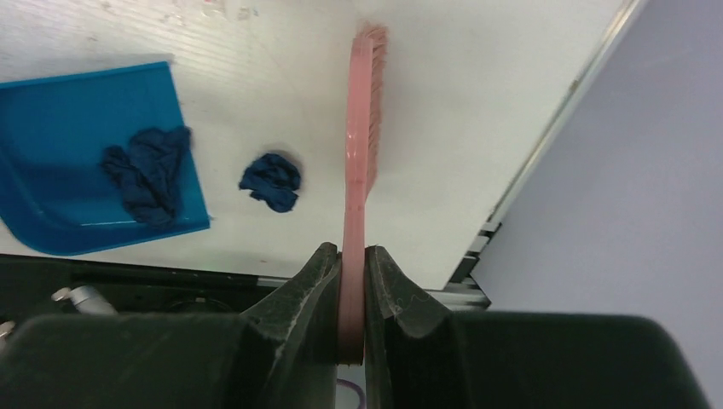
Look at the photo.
The distance from the camera to the dustpan at [51, 127] is 23.0 cm.
The distance from the camera to the pink brush at [359, 162] is 15.4 cm.
The distance from the camera to the surface at [140, 79] is 22.2 cm.
The distance from the camera to the surface at [407, 261] is 36.5 cm.
The distance from the camera to the surface at [85, 175] is 25.1 cm.
The distance from the camera to the surface at [83, 26] is 20.1 cm.
The estimated depth of the surface at [231, 22] from the camera is 21.4 cm.
The range from the camera to the surface at [358, 261] is 12.4 cm.
